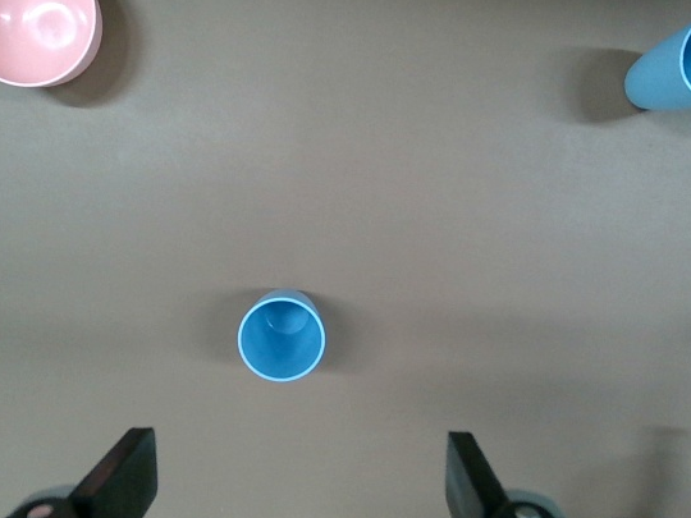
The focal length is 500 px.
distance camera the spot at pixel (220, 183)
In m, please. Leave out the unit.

0.527

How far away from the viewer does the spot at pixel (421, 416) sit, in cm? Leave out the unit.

56.6

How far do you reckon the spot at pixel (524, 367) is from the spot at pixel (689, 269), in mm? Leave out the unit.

212

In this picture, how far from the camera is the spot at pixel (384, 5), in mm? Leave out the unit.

508

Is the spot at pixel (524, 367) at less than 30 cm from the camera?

No.

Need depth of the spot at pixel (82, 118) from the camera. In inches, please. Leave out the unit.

20.3

